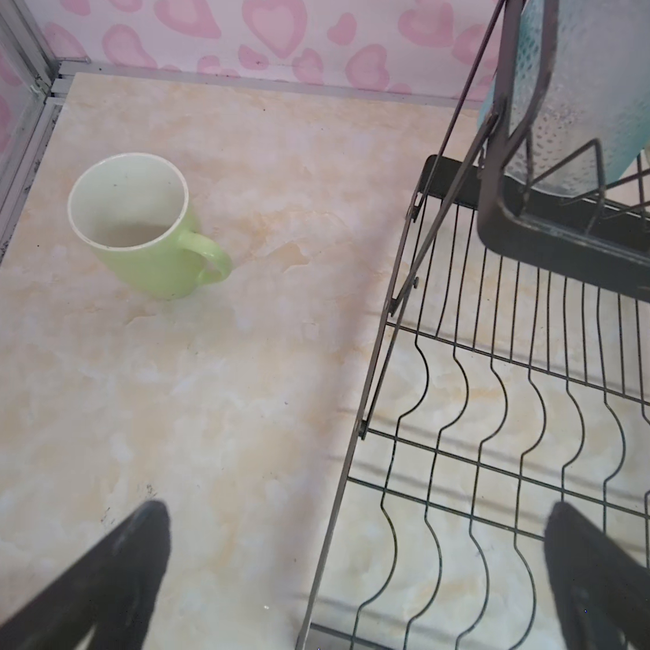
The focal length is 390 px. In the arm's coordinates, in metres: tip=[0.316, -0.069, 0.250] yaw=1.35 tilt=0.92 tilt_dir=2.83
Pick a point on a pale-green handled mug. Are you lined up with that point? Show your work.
Pale-green handled mug: pixel (130, 210)
Going straight down, the gripper lands at: (314, 512)
Gap right in the picture ≈ -0.168 m
Gap up in the picture ≈ 0.220 m
Picture right, in the arm's axes = (cos(yaw), sin(yaw)) = (cos(1.35), sin(1.35)) = (0.219, 0.976)
Picture up, in the arm's axes = (-sin(yaw), cos(yaw)) = (-0.976, 0.219)
Move = gap right × picture right + gap up × picture up = -0.168 × (0.219, 0.976) + 0.220 × (-0.976, 0.219) = (-0.252, -0.116) m
New position = tip + move = (0.316, -0.069) + (-0.252, -0.116) = (0.064, -0.185) m
Length of the move = √((-0.252)² + (-0.116)²) = 0.277 m
Lined up (within 0.02 m)? 0.277 ≥ 0.02, so no
